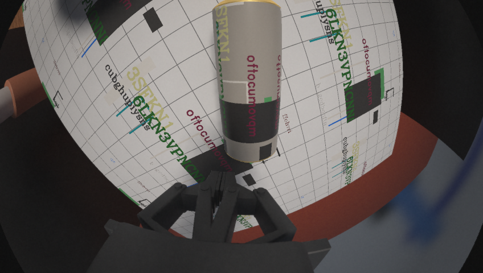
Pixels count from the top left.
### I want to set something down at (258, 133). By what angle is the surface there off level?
~4°

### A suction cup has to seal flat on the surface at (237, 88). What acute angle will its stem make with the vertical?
~28°

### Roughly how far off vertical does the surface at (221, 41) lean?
~37°

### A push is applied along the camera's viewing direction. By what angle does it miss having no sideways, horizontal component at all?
~32°

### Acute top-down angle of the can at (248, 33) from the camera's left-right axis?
~88°

